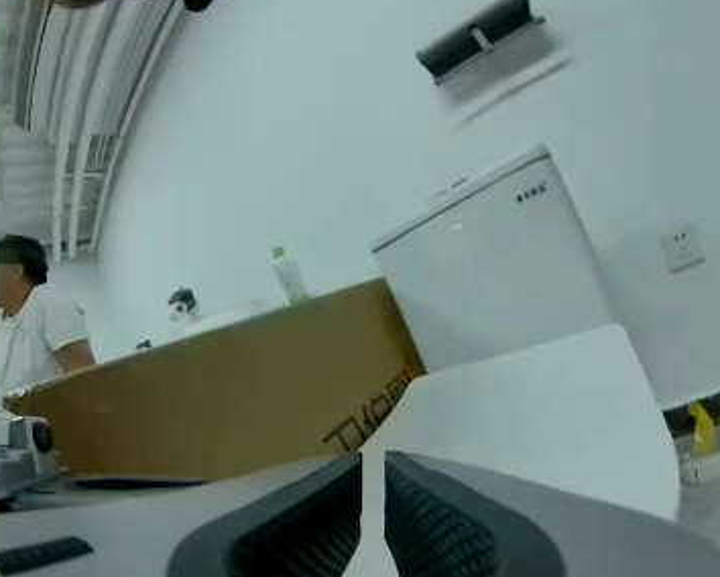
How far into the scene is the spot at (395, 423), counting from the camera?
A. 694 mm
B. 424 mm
B

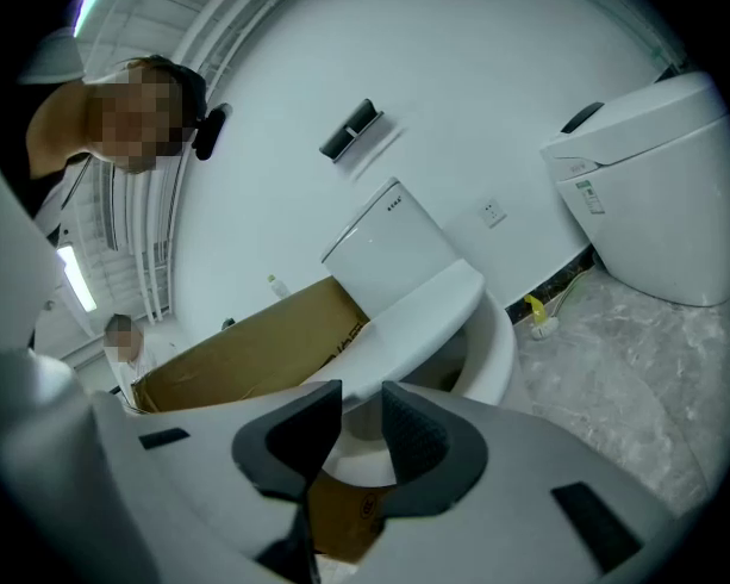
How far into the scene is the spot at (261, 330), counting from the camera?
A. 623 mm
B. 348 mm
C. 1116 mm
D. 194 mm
B

